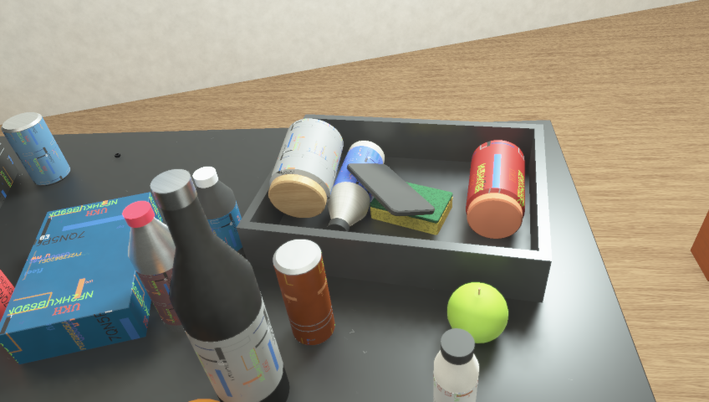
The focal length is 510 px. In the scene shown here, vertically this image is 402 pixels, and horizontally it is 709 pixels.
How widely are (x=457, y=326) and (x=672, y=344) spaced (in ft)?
4.412

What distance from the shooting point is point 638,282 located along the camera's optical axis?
5.756 ft

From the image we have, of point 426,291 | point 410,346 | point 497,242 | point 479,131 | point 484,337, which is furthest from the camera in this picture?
point 479,131

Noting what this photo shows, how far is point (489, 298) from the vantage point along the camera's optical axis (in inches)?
22.35

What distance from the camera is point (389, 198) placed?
688 millimetres

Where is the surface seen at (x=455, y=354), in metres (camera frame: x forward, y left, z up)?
(0.448, -0.089, -0.135)

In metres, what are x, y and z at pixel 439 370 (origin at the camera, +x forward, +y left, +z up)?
(0.472, -0.079, -0.157)

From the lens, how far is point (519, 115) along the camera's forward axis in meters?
2.654

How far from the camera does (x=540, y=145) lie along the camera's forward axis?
0.763m

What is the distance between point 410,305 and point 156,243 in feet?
1.034

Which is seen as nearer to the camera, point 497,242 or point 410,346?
point 410,346

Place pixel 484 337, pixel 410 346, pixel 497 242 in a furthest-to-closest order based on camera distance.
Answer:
pixel 497 242
pixel 410 346
pixel 484 337

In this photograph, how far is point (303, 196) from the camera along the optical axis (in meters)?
0.704

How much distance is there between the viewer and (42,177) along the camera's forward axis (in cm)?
92.3

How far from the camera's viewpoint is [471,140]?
840 millimetres

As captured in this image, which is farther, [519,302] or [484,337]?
[519,302]

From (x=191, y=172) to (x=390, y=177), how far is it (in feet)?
1.294

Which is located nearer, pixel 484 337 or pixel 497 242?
pixel 484 337

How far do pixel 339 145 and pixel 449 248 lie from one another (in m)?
0.245

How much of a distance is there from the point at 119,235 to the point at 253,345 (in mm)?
349

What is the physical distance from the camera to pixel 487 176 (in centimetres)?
70.8

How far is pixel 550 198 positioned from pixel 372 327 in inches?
14.09

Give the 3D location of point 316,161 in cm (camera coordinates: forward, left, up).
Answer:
(70.9, 5.3, 5.5)
